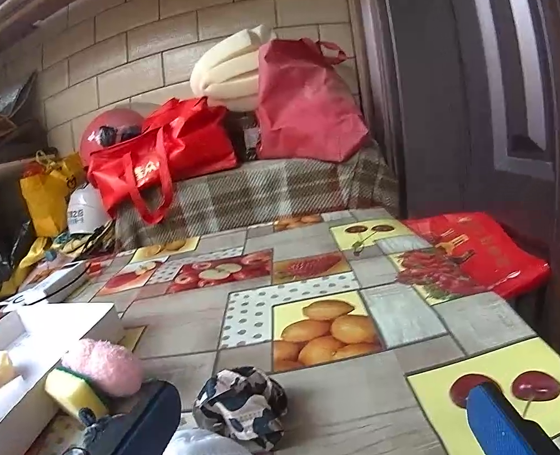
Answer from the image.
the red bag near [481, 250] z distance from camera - 0.62 m
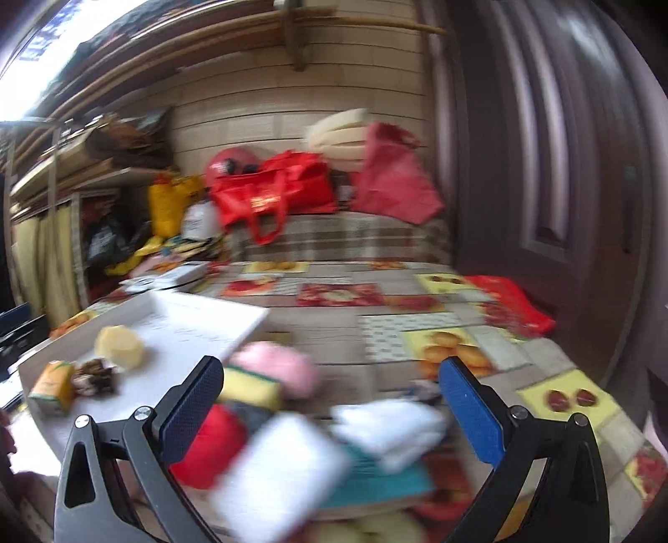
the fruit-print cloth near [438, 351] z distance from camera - 0.31 m
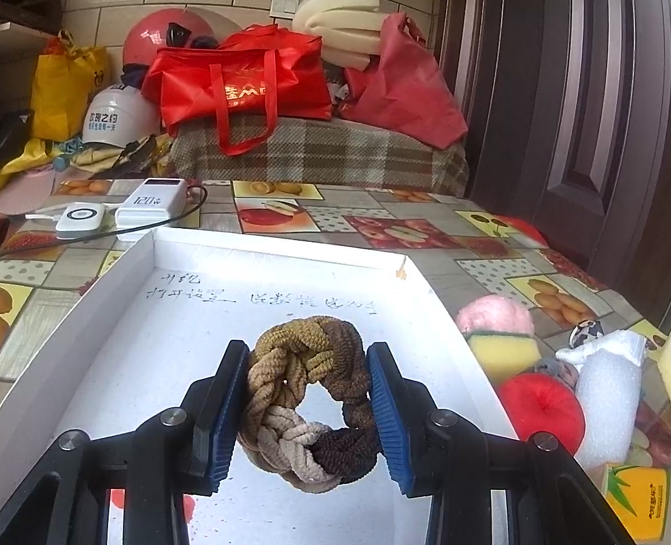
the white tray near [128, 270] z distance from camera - 0.25 m
